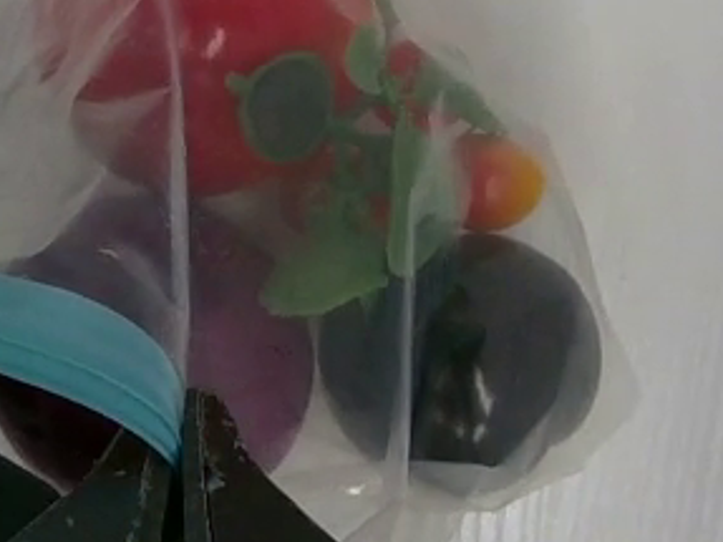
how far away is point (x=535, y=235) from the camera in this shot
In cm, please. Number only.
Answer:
27.4
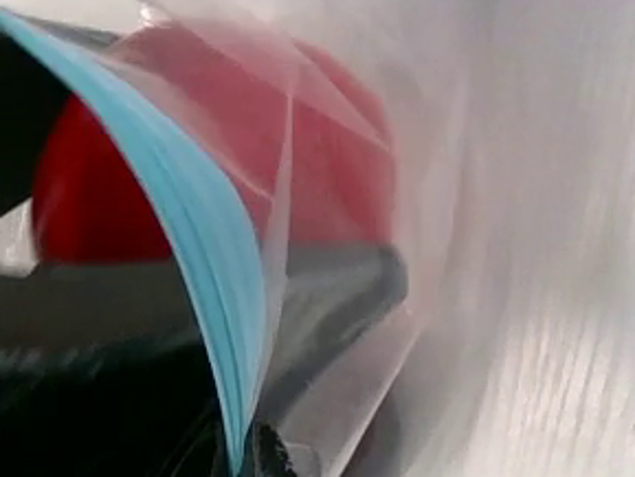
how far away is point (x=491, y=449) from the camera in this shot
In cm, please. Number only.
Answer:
23.7
